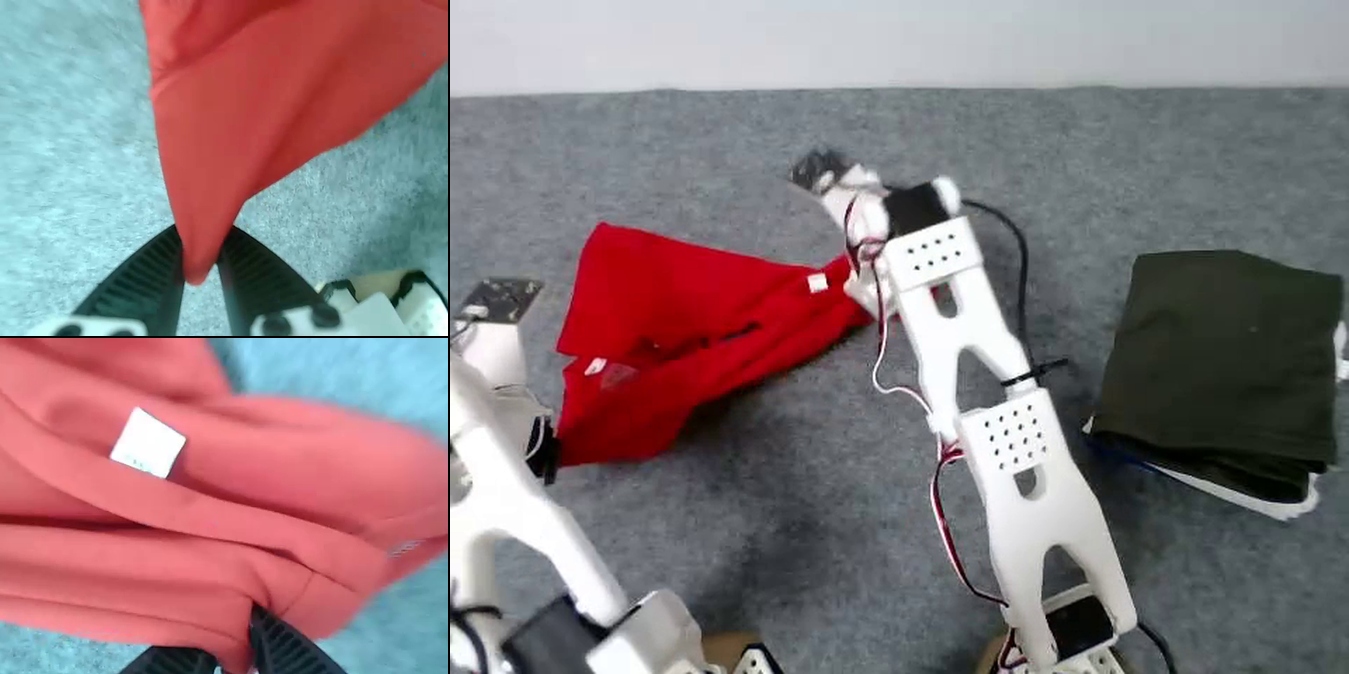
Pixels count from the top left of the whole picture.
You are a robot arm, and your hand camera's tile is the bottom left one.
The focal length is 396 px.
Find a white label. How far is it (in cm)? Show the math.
Position in the image: (147, 442)
Edges: (137, 468), (160, 422)
Span in the image = sqrt((160 - 137)**2 + (468 - 422)**2) = 51 px
Actual span ~ 1.6 cm
Depth = focal length * actual span / span in the image = 396 * 1.6 / 51 = 12.4 cm
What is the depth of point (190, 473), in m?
0.130
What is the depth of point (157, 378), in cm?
12.4
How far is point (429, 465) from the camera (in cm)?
13.4
